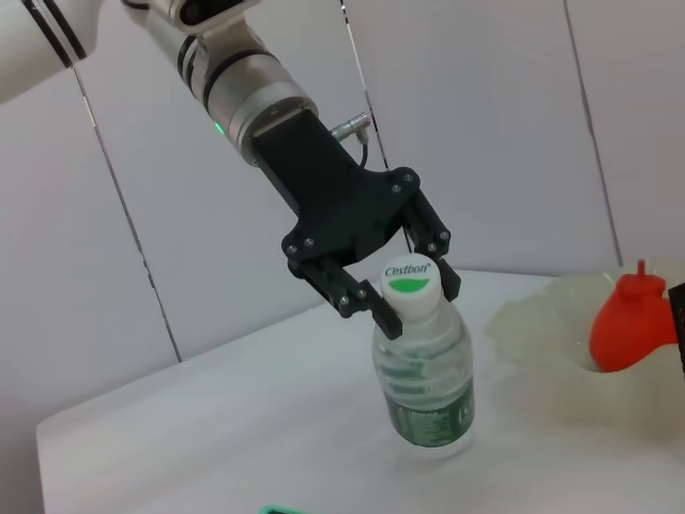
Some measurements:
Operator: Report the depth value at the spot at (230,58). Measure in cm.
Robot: Around 40.9 centimetres.
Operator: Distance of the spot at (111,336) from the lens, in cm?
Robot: Around 87.1 centimetres.
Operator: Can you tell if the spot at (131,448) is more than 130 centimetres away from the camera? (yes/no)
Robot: No.
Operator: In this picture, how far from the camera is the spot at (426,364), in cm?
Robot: Around 40.0 centimetres.
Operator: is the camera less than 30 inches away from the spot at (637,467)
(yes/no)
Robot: Yes.
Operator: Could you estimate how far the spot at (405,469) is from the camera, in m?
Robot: Around 0.451 metres.
